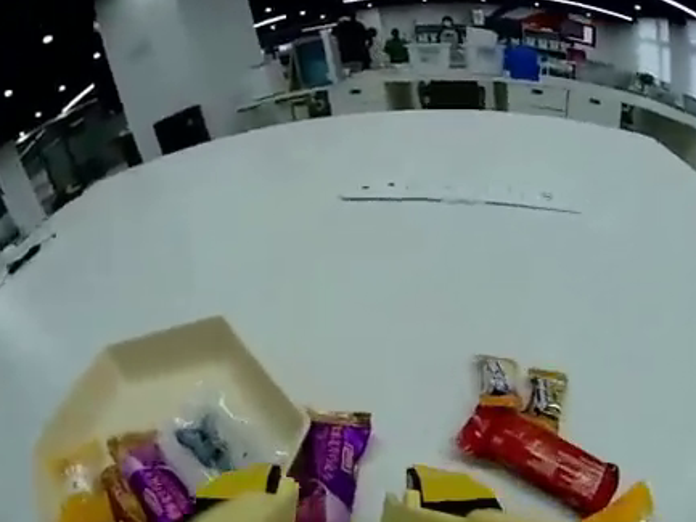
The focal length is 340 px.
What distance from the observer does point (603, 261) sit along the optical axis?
0.830 feet

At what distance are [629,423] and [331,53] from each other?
232.4 centimetres

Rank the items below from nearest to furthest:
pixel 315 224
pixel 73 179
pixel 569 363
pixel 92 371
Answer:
pixel 569 363 < pixel 92 371 < pixel 315 224 < pixel 73 179

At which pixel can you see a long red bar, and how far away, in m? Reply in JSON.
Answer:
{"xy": [539, 458], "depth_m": 0.124}

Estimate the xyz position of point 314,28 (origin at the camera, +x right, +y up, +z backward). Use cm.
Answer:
(-49.6, 365.9, -434.9)

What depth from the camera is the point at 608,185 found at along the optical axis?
1.264ft

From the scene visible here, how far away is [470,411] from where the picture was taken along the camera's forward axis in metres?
0.167

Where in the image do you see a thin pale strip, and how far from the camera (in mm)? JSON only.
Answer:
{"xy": [463, 198], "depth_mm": 382}

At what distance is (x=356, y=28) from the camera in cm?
365.0

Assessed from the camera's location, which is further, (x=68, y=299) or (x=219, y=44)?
(x=219, y=44)

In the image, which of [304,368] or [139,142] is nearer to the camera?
[304,368]

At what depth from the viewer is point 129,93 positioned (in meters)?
2.372

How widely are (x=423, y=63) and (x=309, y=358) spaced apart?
87.06 inches

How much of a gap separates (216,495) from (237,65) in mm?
3343

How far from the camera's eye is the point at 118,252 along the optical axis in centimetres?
47.1

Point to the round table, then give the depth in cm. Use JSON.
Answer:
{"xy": [319, 244], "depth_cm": 34.5}

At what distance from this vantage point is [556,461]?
4.71 inches

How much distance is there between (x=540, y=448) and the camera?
12.8 centimetres

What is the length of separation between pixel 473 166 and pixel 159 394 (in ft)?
1.567

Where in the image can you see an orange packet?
[624, 511]

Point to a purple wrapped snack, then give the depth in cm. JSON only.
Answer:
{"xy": [327, 487], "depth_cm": 12.7}

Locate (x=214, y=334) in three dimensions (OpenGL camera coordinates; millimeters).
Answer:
(-93, -49, -220)
